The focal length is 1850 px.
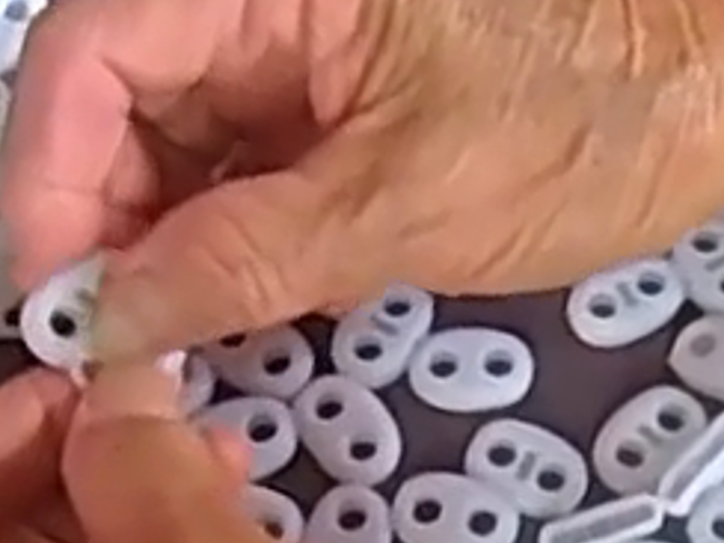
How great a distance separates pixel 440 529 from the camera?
1.075ft

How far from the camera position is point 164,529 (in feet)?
0.87

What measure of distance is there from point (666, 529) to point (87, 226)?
0.11m

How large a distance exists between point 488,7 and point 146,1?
0.05 meters

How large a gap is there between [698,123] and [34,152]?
4.09 inches

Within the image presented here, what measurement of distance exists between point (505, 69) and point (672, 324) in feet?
0.25

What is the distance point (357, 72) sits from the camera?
0.29 metres

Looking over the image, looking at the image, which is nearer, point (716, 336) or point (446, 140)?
point (446, 140)

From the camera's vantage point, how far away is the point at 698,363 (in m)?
0.33

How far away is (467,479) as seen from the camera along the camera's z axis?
330 millimetres

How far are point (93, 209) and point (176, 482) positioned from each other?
0.05 m

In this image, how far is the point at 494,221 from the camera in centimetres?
28.7

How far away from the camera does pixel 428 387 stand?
340 millimetres

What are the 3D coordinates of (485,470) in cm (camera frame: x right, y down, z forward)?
(2.2, 3.6, 33.2)

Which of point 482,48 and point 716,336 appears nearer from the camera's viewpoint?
point 482,48

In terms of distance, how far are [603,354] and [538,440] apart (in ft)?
0.07

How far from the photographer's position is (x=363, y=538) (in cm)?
32.8

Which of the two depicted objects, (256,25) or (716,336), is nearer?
(256,25)

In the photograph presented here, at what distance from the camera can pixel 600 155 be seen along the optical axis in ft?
0.95

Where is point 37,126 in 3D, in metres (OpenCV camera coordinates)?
(-0.049, -0.022, 0.291)

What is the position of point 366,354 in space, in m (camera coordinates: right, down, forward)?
(0.001, 0.015, 0.343)
